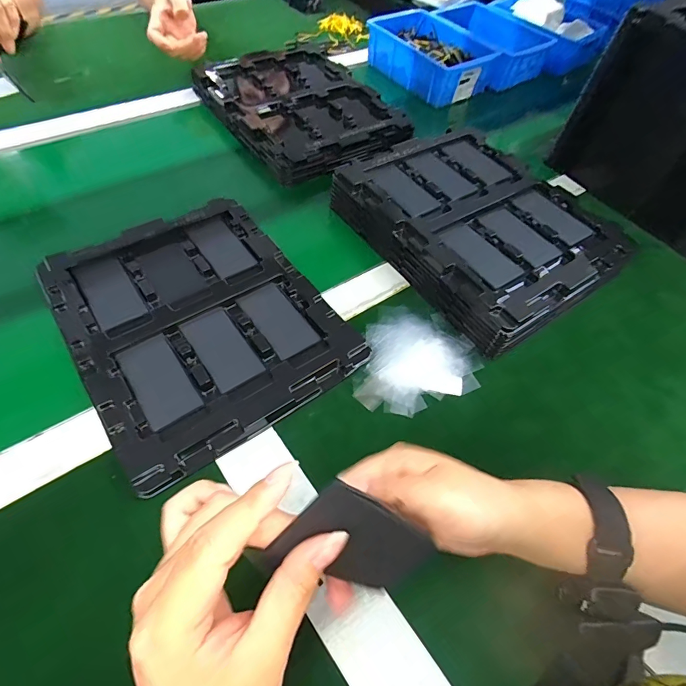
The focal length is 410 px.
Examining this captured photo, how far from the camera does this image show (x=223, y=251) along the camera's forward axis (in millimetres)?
442

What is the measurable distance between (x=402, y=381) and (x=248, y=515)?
23.9 cm

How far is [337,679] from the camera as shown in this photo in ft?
0.85

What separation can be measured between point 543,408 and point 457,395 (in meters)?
0.08

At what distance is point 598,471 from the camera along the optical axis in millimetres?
351

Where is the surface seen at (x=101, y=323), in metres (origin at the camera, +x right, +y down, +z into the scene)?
(-0.222, -0.018, 0.379)

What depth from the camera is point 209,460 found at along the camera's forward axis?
1.057ft

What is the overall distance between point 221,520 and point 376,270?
0.34m

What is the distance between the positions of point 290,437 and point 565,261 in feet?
1.08

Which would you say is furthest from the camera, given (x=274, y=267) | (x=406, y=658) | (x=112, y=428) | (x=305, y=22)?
(x=305, y=22)

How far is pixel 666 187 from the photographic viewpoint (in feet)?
1.94

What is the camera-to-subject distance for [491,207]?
463 mm

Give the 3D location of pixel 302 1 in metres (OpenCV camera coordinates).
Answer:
(-0.082, -0.684, 0.818)

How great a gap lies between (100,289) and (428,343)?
32.4 cm

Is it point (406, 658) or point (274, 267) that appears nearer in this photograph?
point (406, 658)

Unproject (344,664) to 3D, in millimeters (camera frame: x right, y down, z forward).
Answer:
(1, 205, 263)

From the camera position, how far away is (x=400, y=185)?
479 millimetres

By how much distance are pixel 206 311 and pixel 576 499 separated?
341 mm

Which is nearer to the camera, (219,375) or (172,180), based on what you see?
(219,375)

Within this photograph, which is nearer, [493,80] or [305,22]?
[493,80]

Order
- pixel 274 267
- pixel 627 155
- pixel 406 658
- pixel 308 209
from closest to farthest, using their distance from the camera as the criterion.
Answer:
pixel 406 658 → pixel 274 267 → pixel 308 209 → pixel 627 155

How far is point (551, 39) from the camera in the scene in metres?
0.70

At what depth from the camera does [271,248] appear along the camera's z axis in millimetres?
449
